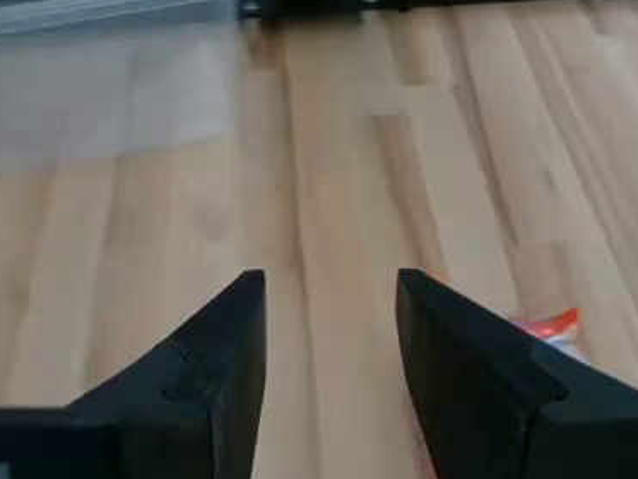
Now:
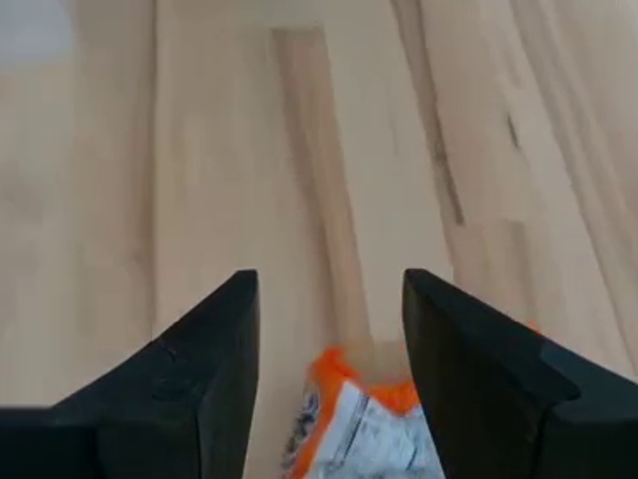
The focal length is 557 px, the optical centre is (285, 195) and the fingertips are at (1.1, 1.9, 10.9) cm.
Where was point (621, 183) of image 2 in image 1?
[634, 215]
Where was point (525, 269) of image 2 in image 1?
[566, 275]
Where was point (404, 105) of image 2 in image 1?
[469, 165]
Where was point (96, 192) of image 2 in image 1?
[259, 220]
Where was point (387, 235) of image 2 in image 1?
[464, 253]
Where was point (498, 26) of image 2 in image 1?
[534, 110]
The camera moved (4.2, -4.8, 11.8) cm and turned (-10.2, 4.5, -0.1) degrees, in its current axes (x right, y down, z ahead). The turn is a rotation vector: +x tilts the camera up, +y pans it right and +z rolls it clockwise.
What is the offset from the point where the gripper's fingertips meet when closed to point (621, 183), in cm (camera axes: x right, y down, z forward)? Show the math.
In image 1: (634, 215)
Lens distortion: small
Without the rotation = (634, 215) rotated by (10.2, -4.5, 0.1) degrees = (579, 117)
Shift in y = 117 - 183 = -66 px
Pixels from centre = 117 - 195 = -78 px
Depth = (focal length * move down - pixels from centre * move ahead) / shift = (557 * (-4.8) - (-78) * 11.8) / (-66) = (-2673.6 - (-920.4)) / (-66) = -1753.2 / (-66) = 26.6 cm
Right of the camera ~ 16.3 cm
Down from the camera ~ -0.5 cm
Offset = (right, down, depth) - fingertips = (16.3, -0.5, 26.6) - (1.1, 1.9, 10.9) = (15.2, -2.4, 15.7) cm
Between the fingers? no
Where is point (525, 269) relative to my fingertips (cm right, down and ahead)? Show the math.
In image 1: (566, 275)
Lens distortion: small
Without the rotation = (566, 275) rotated by (10.2, -4.5, 0.1) degrees = (511, 175)
Shift in y = 175 - 269 = -94 px
Pixels from centre = 175 - 195 = -20 px
Depth = (focal length * move down - pixels from centre * move ahead) / shift = (557 * (-4.8) - (-20) * 11.8) / (-94) = (-2673.6 - (-236)) / (-94) = -2437.6 / (-94) = 25.9 cm
Right of the camera ~ 11.3 cm
Down from the camera ~ 3.5 cm
Offset = (right, down, depth) - fingertips = (11.3, 3.5, 25.9) - (1.1, 1.9, 10.9) = (10.2, 1.6, 15.0) cm
Between the fingers? no
